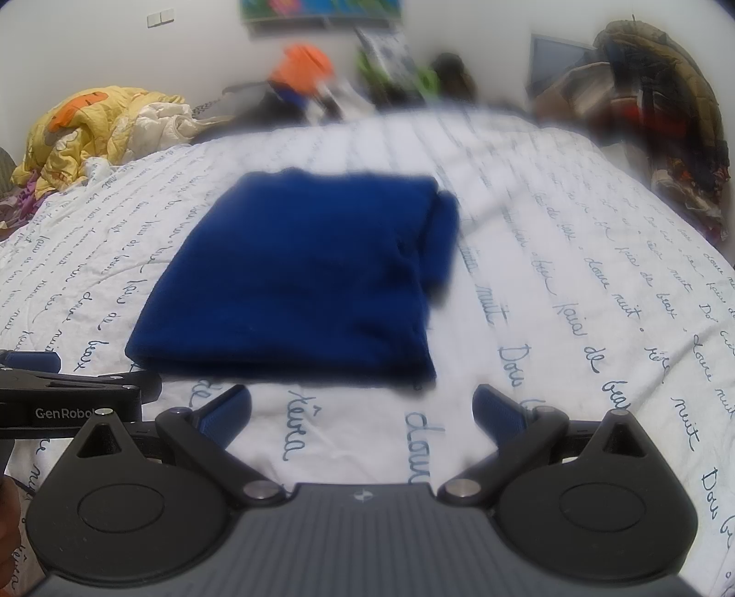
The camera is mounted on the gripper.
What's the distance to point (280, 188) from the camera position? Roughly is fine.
33 centimeters, roughly.
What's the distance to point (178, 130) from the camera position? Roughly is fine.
73 centimeters, roughly.
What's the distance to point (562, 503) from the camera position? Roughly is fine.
4 centimeters, roughly.
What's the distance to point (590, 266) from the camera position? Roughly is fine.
28 centimeters, roughly.
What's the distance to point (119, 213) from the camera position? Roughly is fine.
43 centimeters, roughly.
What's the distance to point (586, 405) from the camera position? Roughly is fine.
17 centimeters, roughly.
